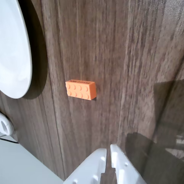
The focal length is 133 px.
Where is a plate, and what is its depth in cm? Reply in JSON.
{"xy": [4, 50], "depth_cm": 23.4}
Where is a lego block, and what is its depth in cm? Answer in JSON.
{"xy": [80, 89], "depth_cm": 14.1}
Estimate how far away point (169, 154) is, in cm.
11.9
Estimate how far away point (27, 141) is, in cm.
34.5
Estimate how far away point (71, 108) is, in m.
0.182
